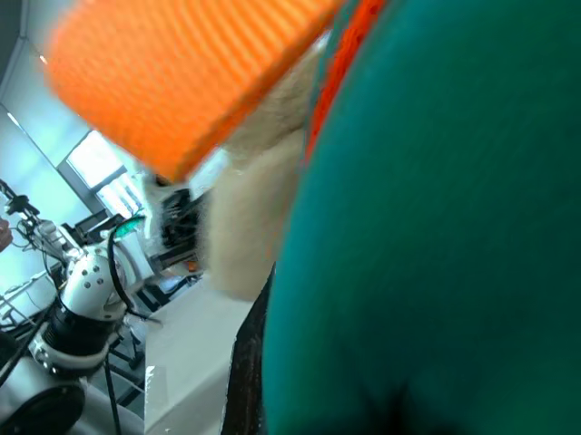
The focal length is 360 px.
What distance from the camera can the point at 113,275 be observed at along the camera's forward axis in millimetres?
317

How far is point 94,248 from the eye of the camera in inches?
13.31

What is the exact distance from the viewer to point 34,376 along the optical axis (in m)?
0.32

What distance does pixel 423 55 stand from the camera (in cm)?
5.1

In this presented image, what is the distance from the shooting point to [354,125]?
0.196 ft

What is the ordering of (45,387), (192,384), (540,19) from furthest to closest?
(192,384)
(45,387)
(540,19)

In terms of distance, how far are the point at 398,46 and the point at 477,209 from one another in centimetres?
2.8

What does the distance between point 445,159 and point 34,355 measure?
40.3 centimetres

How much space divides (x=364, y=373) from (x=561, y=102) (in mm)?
50

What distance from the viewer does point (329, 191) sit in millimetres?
64

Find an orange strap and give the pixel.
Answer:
(181,72)

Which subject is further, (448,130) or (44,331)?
(44,331)

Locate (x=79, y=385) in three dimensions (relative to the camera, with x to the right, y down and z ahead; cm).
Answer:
(-20.1, 16.4, 34.4)

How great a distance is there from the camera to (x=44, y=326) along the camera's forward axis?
33.2cm

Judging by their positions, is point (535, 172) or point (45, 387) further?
point (45, 387)

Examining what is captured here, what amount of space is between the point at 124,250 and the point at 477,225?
0.33m

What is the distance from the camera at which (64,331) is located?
32.9 centimetres

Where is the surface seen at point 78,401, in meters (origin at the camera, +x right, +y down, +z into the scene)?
(-0.199, 0.178, 0.340)
